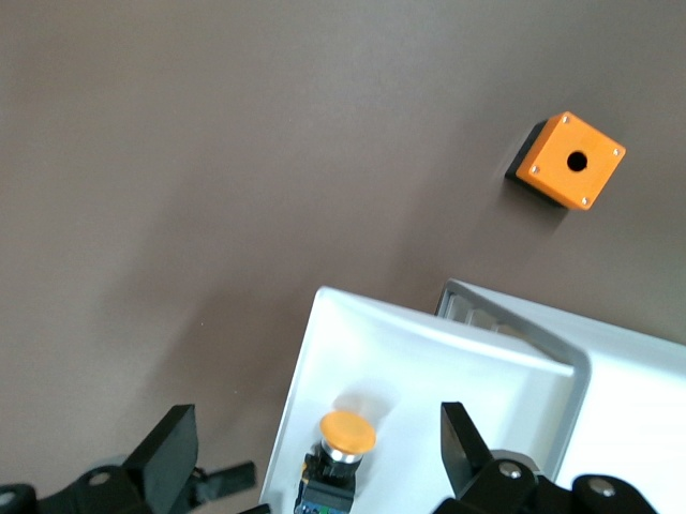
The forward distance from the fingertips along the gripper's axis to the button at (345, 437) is 9.1 cm.
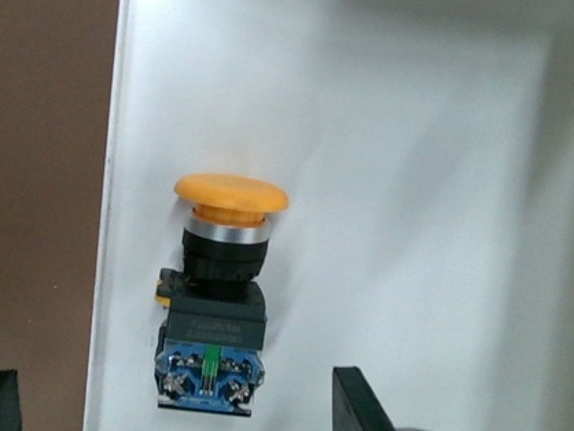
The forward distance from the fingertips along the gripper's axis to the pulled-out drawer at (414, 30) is 4.4 cm.
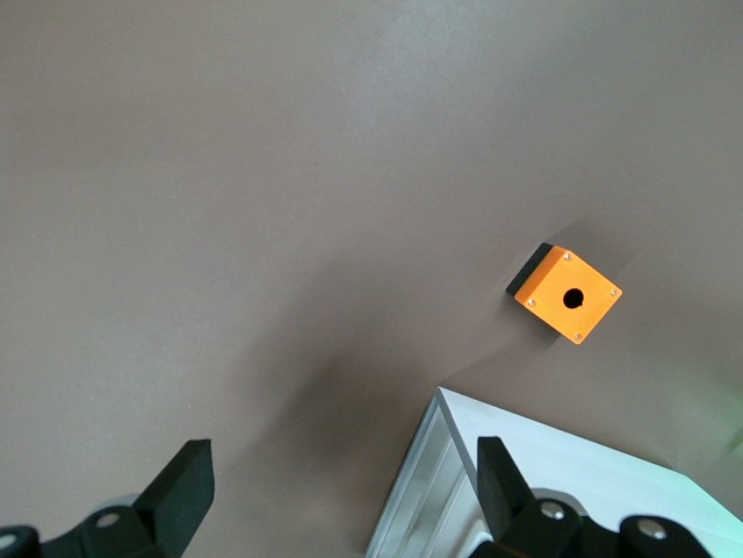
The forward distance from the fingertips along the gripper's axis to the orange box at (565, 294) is 30.5 cm.
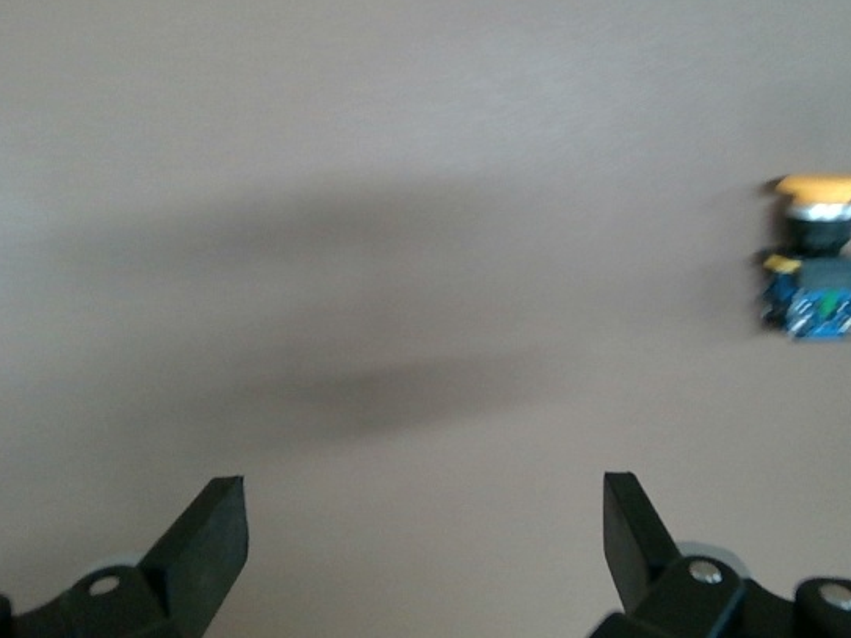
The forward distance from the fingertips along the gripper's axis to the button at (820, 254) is 13.6 cm.
